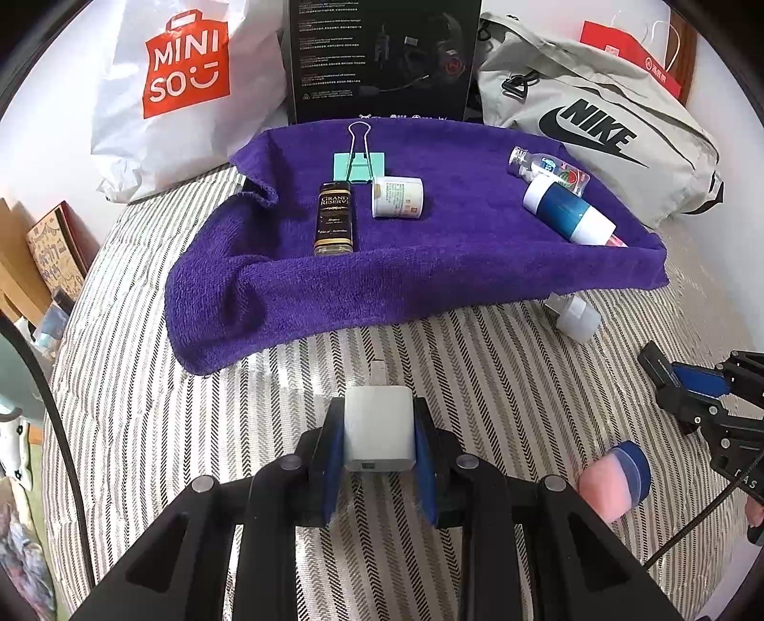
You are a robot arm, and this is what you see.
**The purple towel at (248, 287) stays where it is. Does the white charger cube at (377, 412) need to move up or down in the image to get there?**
up

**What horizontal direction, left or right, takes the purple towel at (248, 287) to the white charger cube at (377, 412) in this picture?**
right

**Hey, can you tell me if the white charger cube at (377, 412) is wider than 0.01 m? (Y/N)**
Y

